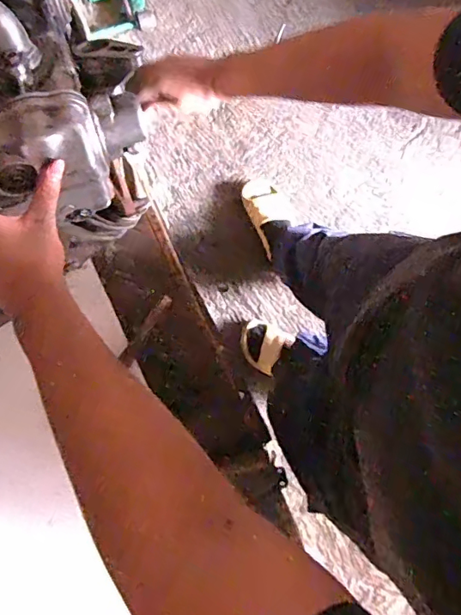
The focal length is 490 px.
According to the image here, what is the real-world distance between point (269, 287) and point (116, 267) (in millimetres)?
716

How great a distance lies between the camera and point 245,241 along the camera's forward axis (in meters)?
1.369

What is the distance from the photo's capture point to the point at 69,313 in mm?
405

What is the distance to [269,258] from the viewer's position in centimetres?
137.4

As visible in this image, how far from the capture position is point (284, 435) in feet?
2.943

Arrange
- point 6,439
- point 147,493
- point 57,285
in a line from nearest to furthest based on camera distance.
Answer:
point 147,493 → point 57,285 → point 6,439

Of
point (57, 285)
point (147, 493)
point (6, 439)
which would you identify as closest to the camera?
point (147, 493)

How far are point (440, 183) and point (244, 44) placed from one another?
70.9cm

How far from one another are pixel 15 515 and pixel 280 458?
0.384 metres

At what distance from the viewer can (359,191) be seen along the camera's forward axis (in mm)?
1393

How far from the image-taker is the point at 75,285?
65.9 cm

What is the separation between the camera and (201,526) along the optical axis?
1.183 ft

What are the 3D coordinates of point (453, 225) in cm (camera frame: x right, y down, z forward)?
(63.4, -25.4, 142.1)

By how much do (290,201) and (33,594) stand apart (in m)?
1.007

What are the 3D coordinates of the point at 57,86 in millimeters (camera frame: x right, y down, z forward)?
(-160, -203, 404)

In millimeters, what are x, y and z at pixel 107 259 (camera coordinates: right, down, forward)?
(-173, -74, 680)

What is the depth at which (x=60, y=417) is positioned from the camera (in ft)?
1.197

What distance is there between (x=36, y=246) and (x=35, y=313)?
0.178ft

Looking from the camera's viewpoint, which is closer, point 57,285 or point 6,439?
point 57,285

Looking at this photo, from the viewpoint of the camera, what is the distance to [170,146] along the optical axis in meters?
1.315

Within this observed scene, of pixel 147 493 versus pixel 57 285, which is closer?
pixel 147 493

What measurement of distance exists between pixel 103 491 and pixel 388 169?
128.3 centimetres
